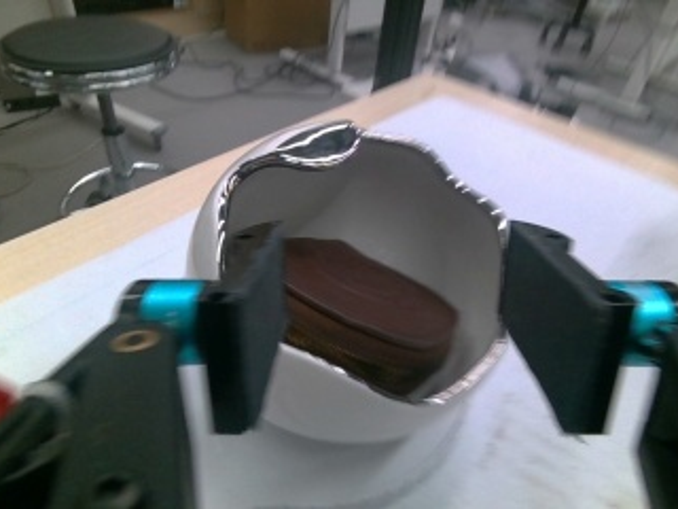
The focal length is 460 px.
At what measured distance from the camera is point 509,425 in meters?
0.225

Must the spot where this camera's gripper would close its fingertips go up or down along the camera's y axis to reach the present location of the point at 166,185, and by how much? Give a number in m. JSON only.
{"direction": "up", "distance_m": 0.063}

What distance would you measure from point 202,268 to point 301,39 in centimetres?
253.0

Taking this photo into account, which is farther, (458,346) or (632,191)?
(632,191)

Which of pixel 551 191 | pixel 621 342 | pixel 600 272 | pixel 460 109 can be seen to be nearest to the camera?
pixel 621 342

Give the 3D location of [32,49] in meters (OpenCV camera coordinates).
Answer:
(-0.545, -0.365, 0.831)

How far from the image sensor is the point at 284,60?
2312 millimetres

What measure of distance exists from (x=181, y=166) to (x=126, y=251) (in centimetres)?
128.5

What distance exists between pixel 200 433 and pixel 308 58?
2.409 m

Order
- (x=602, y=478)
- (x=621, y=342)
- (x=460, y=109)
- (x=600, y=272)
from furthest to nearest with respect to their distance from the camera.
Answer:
(x=460, y=109), (x=600, y=272), (x=602, y=478), (x=621, y=342)

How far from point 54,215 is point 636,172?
1302 mm

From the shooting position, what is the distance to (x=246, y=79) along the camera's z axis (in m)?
2.081

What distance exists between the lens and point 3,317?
246mm

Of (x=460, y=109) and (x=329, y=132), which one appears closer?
(x=329, y=132)

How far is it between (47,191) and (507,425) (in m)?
1.424

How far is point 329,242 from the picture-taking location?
0.232 m

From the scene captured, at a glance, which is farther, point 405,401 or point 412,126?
point 412,126

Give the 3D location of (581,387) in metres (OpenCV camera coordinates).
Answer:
(0.043, 0.023, 0.079)

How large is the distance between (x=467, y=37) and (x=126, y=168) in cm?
288.7

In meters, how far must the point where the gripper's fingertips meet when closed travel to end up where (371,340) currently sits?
0.082

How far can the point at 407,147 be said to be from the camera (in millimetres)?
216

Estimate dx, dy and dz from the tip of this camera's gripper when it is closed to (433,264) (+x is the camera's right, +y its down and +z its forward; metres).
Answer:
(0.034, -0.003, 0.119)

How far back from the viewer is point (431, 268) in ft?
0.764

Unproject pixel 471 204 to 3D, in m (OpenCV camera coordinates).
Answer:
(0.062, -0.023, 0.213)

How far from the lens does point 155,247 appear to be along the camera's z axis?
0.977 ft

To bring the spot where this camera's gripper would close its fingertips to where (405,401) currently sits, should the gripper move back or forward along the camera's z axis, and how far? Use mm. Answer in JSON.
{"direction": "forward", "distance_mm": 33}

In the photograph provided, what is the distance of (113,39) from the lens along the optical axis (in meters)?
0.903
